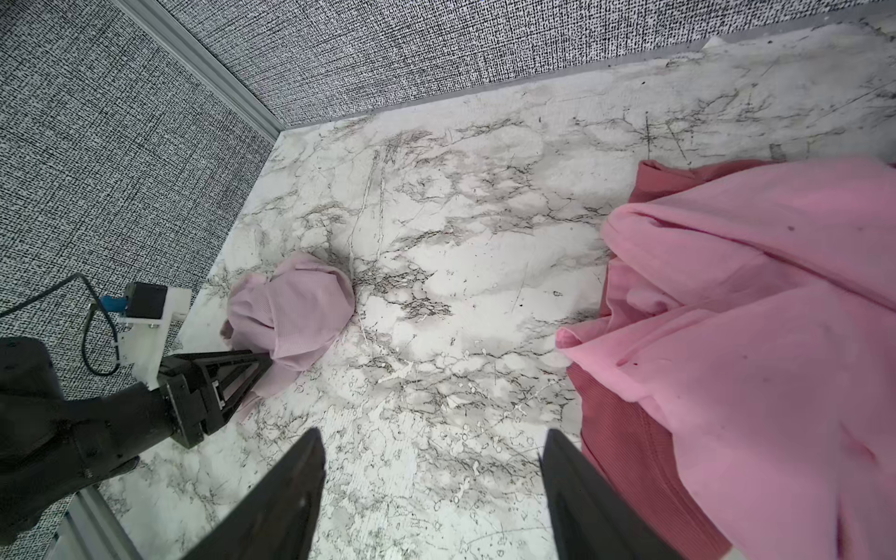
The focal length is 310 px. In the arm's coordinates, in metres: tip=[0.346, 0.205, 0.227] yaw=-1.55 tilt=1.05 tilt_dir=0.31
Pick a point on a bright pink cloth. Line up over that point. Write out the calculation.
Bright pink cloth: pixel (745, 339)
Spot straight below the gripper: (545, 453)
Offset right in the picture ≈ 0.120 m
Offset up in the picture ≈ 0.044 m
Picture right, in the arm's axes = (cos(yaw), sin(yaw)) = (cos(-1.55), sin(-1.55)) = (0.021, -1.000)
Picture up, in the arm's axes = (-sin(yaw), cos(yaw)) = (1.000, 0.021)
Move = offset right × picture right + offset up × picture up = 0.120 × (0.021, -1.000) + 0.044 × (1.000, 0.021) = (0.047, -0.119) m
New position = tip + move = (0.346, 0.205) + (0.047, -0.119) = (0.393, 0.086) m
Length of the move = √(0.047² + (-0.119)²) = 0.128 m
Lined up already (within 0.02 m)? 0.128 ≥ 0.02, so no
